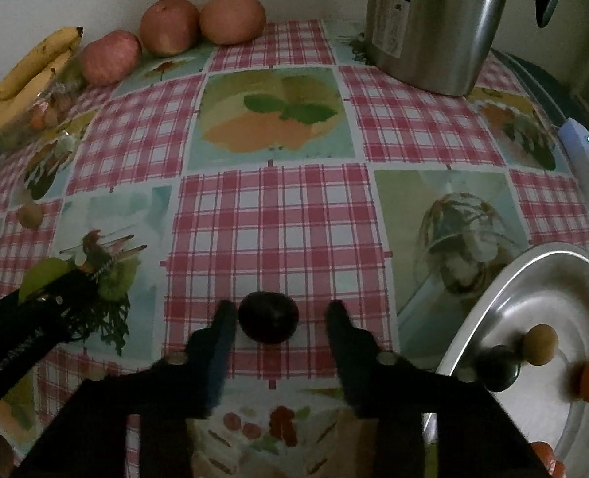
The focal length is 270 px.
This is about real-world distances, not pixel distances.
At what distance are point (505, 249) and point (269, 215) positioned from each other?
15.5 centimetres

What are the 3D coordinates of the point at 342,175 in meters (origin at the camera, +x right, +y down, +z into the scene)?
(0.030, -0.039, 0.163)

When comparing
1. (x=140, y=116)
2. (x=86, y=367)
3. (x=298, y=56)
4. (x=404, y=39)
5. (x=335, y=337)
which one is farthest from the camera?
(x=298, y=56)

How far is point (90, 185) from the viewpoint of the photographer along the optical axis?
0.173m

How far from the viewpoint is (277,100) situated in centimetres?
19.1

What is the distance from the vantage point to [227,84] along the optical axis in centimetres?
20.5

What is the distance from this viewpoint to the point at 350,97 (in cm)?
19.1

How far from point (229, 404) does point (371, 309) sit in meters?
0.088

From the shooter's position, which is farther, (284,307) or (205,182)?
(205,182)

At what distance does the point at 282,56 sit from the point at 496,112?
0.714 feet

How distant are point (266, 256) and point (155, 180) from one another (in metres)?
0.099

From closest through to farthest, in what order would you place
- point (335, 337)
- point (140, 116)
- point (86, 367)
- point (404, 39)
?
point (335, 337), point (86, 367), point (404, 39), point (140, 116)

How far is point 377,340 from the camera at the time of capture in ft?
0.416

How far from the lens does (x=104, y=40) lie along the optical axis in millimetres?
191

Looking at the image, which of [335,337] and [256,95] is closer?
[335,337]

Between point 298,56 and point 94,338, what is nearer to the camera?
point 94,338

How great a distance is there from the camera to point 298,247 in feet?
0.482

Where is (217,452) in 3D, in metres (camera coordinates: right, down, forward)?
(-0.038, 0.112, 0.106)

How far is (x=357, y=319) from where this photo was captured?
131 mm

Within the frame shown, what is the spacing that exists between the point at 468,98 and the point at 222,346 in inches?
11.22

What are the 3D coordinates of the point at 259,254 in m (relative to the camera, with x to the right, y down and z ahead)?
(-0.019, 0.008, 0.146)

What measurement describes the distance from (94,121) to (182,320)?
0.759ft

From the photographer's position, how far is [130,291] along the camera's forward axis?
14.1 centimetres
